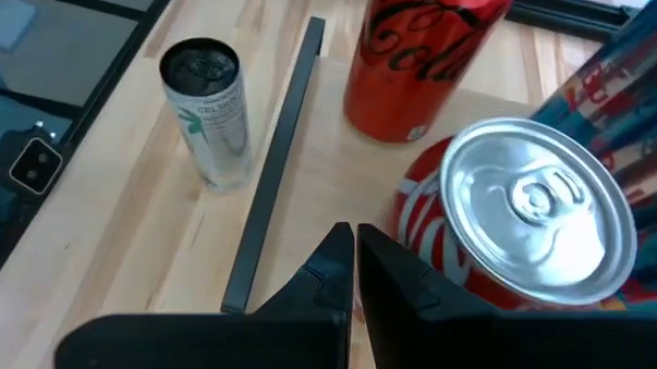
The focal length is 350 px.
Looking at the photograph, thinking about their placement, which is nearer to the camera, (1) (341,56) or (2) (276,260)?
(2) (276,260)

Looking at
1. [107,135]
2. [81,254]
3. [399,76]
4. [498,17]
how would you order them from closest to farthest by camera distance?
1. [498,17]
2. [399,76]
3. [81,254]
4. [107,135]

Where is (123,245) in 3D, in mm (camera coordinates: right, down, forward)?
(-196, 58, 336)

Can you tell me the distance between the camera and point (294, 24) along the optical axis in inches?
19.59

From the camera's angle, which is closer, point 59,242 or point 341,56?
point 59,242

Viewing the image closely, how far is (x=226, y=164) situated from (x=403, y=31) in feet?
0.687

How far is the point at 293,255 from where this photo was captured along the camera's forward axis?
20.4 cm

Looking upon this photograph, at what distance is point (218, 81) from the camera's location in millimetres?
244

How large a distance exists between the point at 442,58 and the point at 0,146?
14.61 inches

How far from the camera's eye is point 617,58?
0.561ft

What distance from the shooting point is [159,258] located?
1.099ft

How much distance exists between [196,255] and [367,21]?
0.266 metres

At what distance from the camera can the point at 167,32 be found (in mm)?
460

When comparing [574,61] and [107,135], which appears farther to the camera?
[574,61]

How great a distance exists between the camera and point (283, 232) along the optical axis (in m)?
0.209

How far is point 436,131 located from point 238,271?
0.170m

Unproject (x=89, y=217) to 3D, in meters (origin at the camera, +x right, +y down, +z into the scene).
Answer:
(-0.234, 0.032, 0.342)

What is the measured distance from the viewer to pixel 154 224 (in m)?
0.348

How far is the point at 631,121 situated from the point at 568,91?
0.058 metres

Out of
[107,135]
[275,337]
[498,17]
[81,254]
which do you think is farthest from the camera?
[107,135]

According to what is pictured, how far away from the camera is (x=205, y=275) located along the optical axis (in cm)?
33.3

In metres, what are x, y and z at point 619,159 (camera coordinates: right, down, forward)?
(0.126, -0.011, 0.150)

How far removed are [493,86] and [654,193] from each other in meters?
0.398
